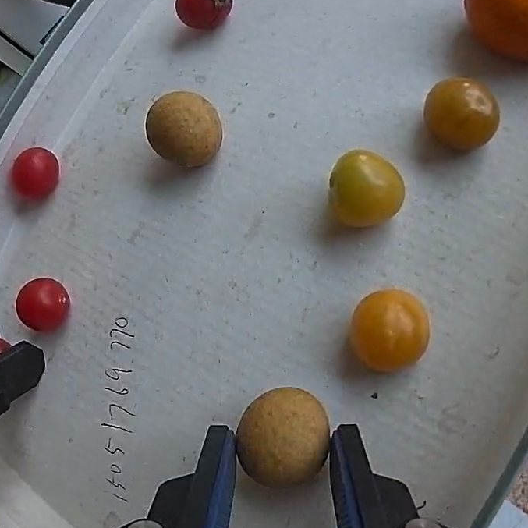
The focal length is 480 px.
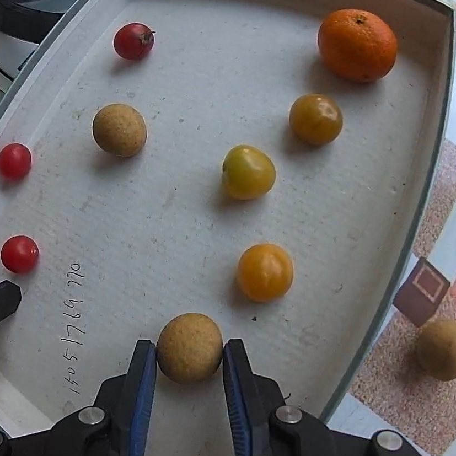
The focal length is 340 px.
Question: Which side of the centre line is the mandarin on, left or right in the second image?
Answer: right

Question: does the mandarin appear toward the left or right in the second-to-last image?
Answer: right

